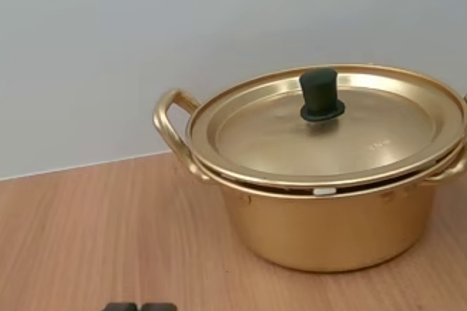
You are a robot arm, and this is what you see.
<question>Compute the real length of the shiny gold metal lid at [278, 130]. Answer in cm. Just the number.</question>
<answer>16.4</answer>
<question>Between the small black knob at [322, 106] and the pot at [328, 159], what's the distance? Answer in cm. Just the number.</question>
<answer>4.5</answer>
